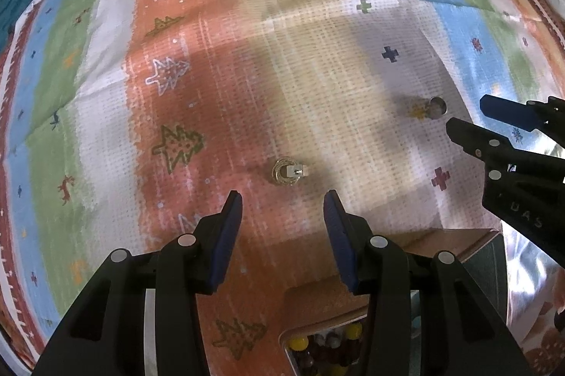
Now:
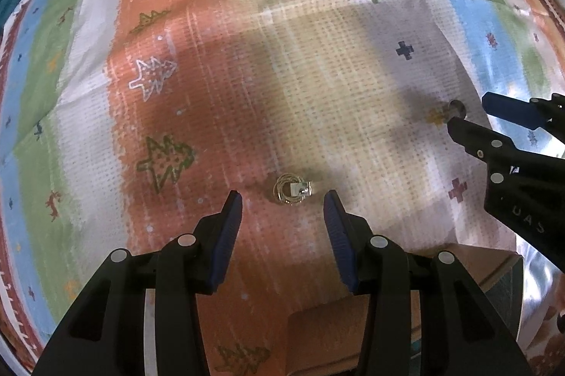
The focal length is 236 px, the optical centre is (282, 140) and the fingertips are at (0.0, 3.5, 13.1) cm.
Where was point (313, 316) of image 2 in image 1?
[307, 293]
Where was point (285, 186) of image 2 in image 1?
[282, 168]
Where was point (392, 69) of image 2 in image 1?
[379, 70]
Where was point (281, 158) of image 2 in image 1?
[279, 145]
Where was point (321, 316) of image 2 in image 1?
[314, 293]
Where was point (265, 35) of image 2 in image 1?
[267, 40]
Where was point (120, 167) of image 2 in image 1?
[135, 152]
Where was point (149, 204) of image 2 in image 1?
[161, 183]
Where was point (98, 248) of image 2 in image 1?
[109, 226]
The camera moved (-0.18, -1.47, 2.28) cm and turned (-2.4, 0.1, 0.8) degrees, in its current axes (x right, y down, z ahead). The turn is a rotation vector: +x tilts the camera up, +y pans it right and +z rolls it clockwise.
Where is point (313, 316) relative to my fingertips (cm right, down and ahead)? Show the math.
Match in image 1: (307, 293)
Lens distortion: too large to triangulate
Depth ≈ 11.9 cm
Right of the camera ≈ 2.0 cm
Down from the camera ≈ 11.3 cm
Offset = (right, down, depth) - fingertips = (2.0, 11.3, 11.9) - (0.0, 3.5, 13.1) = (2.0, 7.8, -1.2) cm
Between the fingers? no
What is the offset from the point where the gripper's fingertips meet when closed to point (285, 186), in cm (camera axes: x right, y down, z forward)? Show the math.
Match in image 1: (282, 168)
Lens distortion: small
Without the rotation = (282, 168) rotated by (2.4, -0.1, -0.8) degrees = (282, 158)
Parallax in y = 158 - 186 = -28 px
Pixels from centre = 158 - 140 = 18 px
Depth = (focal length * move down - pixels from centre * move ahead) / parallax = (236 * (-1.47) - 18 * 2.28) / (-28) = (-346.92 - 41.04) / (-28) = -387.96 / (-28) = 13.9 cm
Right of the camera = (x - centre x) * depth / focal length = (285 - 282) * 13.9 / 236 = 0.2 cm
Down from the camera = (y - centre y) * depth / focal length = (186 - 140) * 13.9 / 236 = 2.7 cm
Offset = (right, down, depth) - fingertips = (0.2, 2.7, 13.9) - (0.0, 3.5, 13.1) = (0.2, -0.8, 0.8) cm
Between the fingers? maybe
